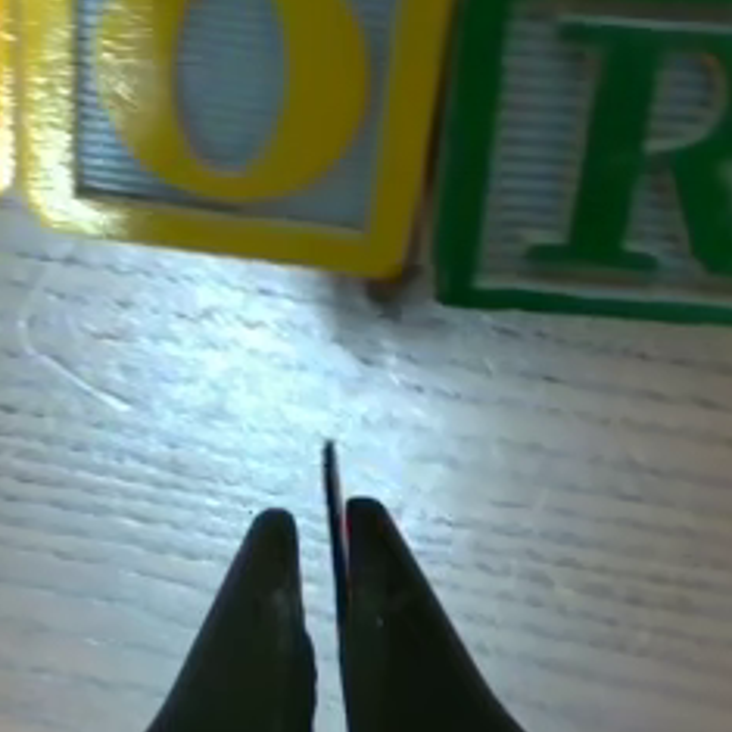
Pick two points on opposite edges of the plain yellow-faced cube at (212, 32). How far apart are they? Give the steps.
Physical size ≈ 3.0 cm
Edges: (24, 8), (441, 63)
Size in pixels = sqrt((441 - 24)^2 + (63 - 8)^2) = 421 px
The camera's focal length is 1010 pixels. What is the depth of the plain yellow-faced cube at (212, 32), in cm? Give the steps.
Distance from the camera = focal length * physical size / size in pixels = 1010 * 3.0 / 421 = 7.2 cm
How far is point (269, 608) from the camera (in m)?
0.073
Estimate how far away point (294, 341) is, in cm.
11.5
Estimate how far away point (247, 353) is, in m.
0.117
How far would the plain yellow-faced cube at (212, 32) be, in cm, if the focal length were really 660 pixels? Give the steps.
Distance from the camera = focal length * physical size / size in pixels = 660 * 3.0 / 421 = 4.7 cm
